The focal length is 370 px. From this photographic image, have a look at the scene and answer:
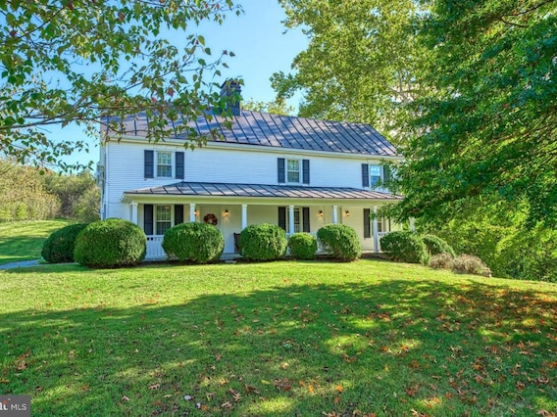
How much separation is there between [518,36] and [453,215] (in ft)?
10.9

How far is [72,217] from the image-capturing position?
4380cm

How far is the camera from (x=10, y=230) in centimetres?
3061

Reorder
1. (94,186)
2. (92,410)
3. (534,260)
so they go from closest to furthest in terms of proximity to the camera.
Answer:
(92,410) < (534,260) < (94,186)

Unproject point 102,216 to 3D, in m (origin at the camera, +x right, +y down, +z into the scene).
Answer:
(-7.75, 0.36, 16.18)

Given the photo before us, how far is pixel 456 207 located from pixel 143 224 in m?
12.0

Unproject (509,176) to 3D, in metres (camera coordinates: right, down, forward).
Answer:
(3.67, -0.51, 5.87)

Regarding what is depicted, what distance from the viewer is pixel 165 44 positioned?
4.55m

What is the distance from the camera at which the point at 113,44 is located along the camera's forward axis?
4216 mm

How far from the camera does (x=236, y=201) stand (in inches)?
591

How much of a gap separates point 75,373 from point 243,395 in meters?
1.80

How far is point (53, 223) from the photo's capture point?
34.9m

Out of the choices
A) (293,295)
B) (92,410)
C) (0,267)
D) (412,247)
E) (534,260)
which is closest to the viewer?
(92,410)

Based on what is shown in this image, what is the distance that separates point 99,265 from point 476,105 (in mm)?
10951

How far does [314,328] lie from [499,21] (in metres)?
6.74

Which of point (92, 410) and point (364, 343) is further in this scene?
point (364, 343)

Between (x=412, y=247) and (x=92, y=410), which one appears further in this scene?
(x=412, y=247)

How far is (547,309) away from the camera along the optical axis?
7240 mm

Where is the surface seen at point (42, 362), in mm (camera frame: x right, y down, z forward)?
(-2585, 1692, 4021)

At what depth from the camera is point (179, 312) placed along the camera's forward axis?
620cm

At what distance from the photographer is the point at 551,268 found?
24.2 m

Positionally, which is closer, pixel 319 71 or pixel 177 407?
pixel 177 407

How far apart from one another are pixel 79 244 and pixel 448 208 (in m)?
10.4
